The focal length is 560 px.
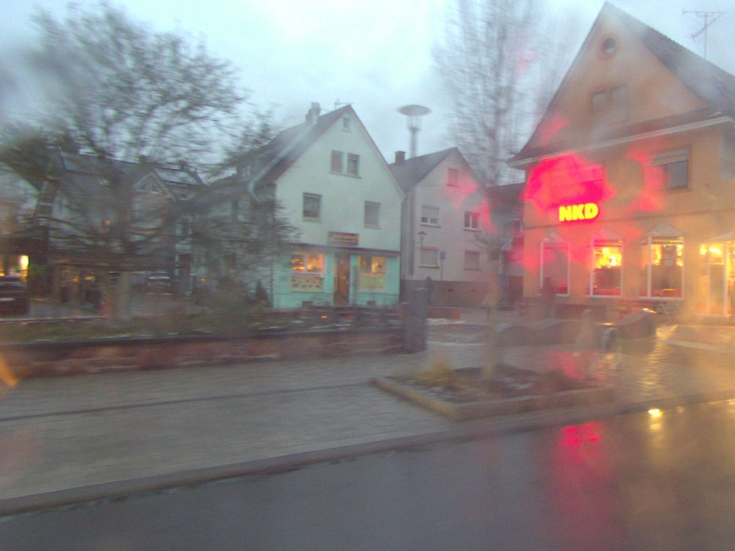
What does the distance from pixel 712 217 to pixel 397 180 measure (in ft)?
58.8

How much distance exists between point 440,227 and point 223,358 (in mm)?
27850

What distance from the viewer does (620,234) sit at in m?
22.7

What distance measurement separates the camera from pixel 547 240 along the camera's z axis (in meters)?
25.0

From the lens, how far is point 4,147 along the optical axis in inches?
425

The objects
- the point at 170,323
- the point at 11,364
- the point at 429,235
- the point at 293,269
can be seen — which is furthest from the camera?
the point at 429,235

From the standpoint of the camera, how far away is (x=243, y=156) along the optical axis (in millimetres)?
11036

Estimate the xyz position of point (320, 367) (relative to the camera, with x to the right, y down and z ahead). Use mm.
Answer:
(-729, 1394, 8877)

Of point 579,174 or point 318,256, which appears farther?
point 318,256

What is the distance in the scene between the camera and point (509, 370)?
7.21 meters

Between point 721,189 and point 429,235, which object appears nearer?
point 721,189

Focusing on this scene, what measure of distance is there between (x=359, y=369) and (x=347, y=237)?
23214 millimetres

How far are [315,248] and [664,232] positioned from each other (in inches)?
682

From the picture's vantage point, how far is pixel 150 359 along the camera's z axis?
8.79 meters

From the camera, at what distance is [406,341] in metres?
10.6

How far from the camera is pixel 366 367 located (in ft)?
28.6

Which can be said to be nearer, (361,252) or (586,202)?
(586,202)

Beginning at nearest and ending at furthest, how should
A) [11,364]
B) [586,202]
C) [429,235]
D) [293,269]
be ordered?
[11,364], [586,202], [293,269], [429,235]

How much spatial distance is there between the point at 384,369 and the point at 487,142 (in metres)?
3.62

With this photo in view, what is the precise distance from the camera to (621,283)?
22580 mm

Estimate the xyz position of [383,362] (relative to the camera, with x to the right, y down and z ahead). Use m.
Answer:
(0.28, 1.37, 9.22)

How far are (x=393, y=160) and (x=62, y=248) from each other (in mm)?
31806

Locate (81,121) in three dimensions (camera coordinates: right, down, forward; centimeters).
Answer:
(-492, -256, 1001)
